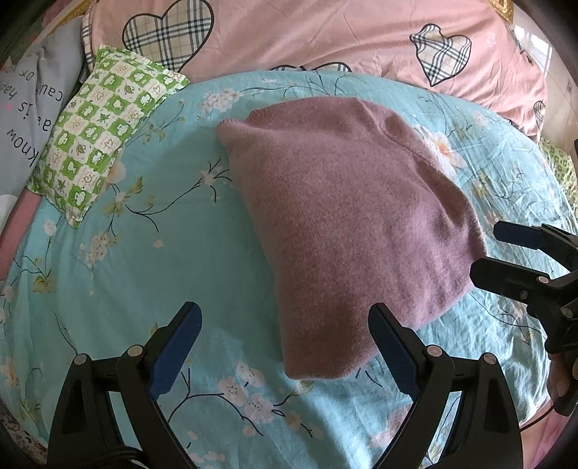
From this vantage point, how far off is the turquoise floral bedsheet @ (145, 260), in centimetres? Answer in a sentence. I'd say 21.5 cm.
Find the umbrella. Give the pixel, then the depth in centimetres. The camera can't see the umbrella from here.
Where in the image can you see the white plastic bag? I can't find the white plastic bag in this picture.
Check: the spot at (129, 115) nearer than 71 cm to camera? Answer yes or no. yes
